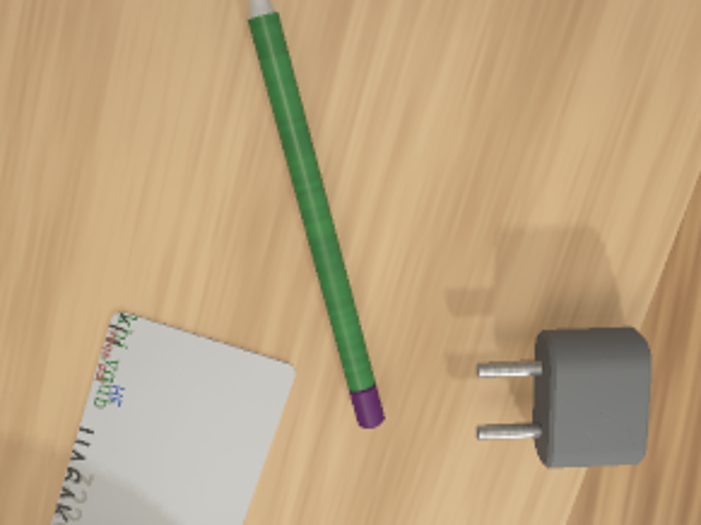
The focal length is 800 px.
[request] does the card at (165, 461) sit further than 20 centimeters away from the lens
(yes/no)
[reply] yes
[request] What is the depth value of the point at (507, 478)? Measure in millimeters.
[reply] about 243 millimeters
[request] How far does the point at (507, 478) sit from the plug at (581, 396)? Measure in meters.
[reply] about 0.044 meters
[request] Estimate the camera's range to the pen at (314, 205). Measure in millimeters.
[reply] about 213 millimeters
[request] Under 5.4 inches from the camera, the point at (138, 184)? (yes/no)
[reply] no
